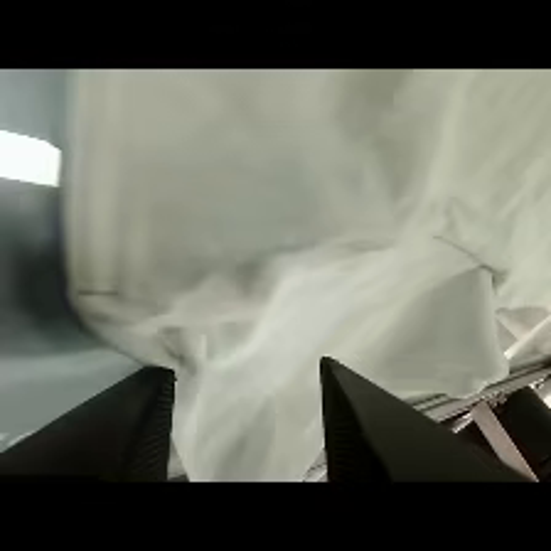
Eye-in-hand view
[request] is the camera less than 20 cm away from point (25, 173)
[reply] Yes
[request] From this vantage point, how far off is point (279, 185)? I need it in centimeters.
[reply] 13.5 cm
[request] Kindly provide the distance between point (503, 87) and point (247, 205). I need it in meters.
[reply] 0.075 m
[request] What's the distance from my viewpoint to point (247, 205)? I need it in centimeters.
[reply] 13.5 cm
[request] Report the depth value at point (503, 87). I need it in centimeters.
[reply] 15.2 cm
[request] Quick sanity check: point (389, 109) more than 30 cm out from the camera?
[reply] No
